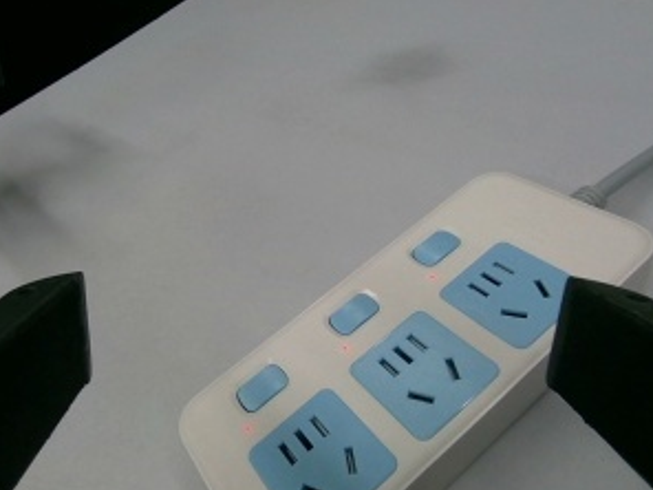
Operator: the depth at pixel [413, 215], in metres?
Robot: Its depth is about 0.244 metres.
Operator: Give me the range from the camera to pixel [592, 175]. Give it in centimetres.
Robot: 23.4 centimetres or so.
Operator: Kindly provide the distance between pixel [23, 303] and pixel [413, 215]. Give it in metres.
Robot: Looks like 0.196 metres.
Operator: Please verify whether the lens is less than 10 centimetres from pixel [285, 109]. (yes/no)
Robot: no
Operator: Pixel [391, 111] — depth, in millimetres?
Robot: Around 312 millimetres.
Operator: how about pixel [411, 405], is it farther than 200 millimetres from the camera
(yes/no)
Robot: no
